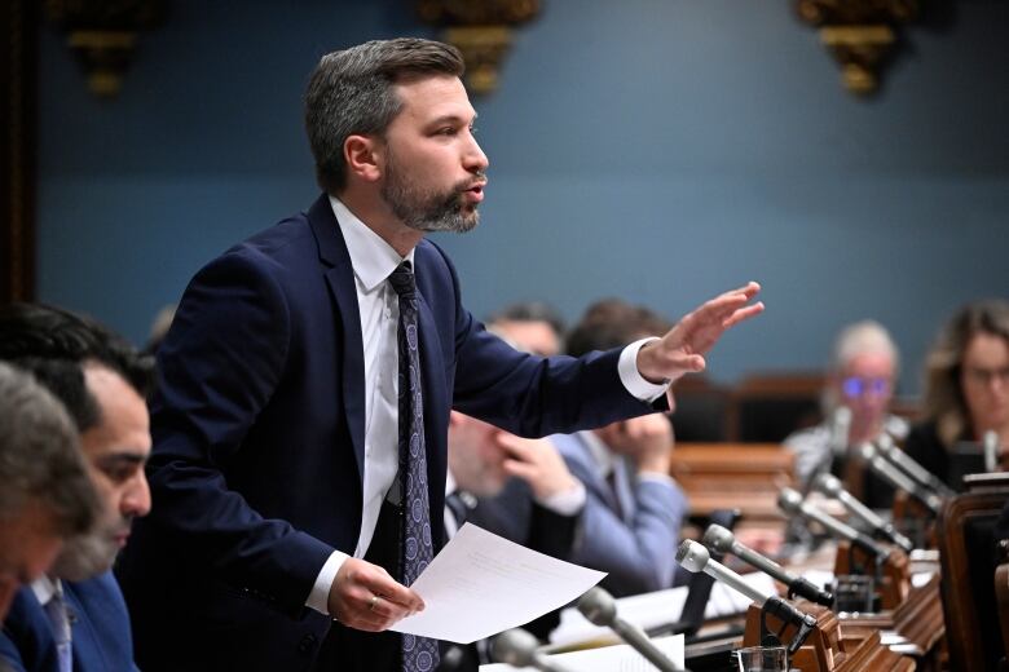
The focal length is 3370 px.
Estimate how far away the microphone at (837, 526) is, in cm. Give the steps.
Edge pixels: (778, 494), (887, 559)
Real span parallel to the image plane ≈ 26.6 cm
Span in pixels = √((887 - 778)² + (559 - 494)²) = 127 px
Distance = focal length · real span / span in pixels = 3370 · 26.6 / 127 = 705.8 cm
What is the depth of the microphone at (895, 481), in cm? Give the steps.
Edge pixels: (856, 446), (939, 511)
Real span parallel to the image plane ≈ 29.3 cm
Span in pixels = √((939 - 856)² + (511 - 446)²) = 105 px
Distance = focal length · real span / span in pixels = 3370 · 29.3 / 105 = 940.4 cm
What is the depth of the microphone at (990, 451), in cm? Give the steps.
Edge pixels: (990, 429), (990, 472)
Real span parallel to the image plane ≈ 11.8 cm
Span in pixels = 472 - 429 = 43 px
Distance = focal length · real span / span in pixels = 3370 · 11.8 / 43 = 924.8 cm
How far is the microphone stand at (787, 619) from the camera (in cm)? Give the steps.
Edge pixels: (760, 607), (807, 637)
Real span parallel to the image plane ≈ 7.4 cm
Span in pixels = √((807 - 760)² + (637 - 607)²) = 56 px
Distance = focal length · real span / span in pixels = 3370 · 7.4 / 56 = 445.3 cm
